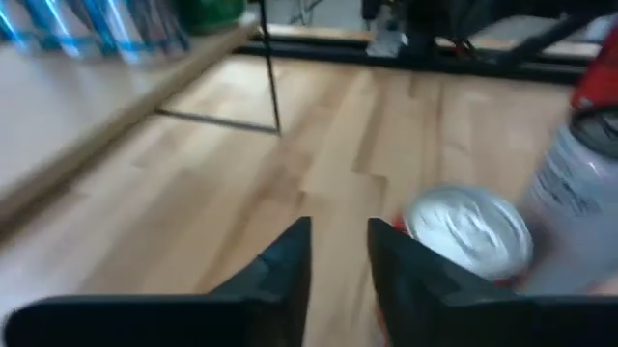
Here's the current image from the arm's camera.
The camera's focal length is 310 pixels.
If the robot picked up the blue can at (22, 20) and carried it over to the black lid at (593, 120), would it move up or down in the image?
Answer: Down
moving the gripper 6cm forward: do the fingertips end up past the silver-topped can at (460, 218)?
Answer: Yep
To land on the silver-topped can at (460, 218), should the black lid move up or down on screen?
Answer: Down
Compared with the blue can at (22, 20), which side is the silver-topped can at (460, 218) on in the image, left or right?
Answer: Right
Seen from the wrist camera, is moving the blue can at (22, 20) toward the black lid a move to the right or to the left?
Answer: Right
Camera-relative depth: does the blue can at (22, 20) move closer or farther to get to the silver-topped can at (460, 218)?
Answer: Closer
